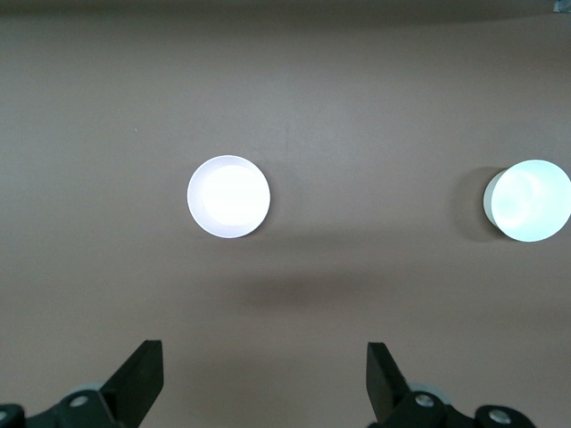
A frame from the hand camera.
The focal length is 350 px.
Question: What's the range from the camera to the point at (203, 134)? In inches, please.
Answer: 21.1 inches

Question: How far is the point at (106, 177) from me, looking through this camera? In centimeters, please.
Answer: 54.2 centimeters

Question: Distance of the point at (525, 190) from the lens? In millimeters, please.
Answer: 529 millimeters

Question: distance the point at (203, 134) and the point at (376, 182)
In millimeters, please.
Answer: 279 millimeters

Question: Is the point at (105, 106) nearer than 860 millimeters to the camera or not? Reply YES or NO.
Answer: YES

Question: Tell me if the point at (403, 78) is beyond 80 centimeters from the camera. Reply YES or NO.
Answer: NO

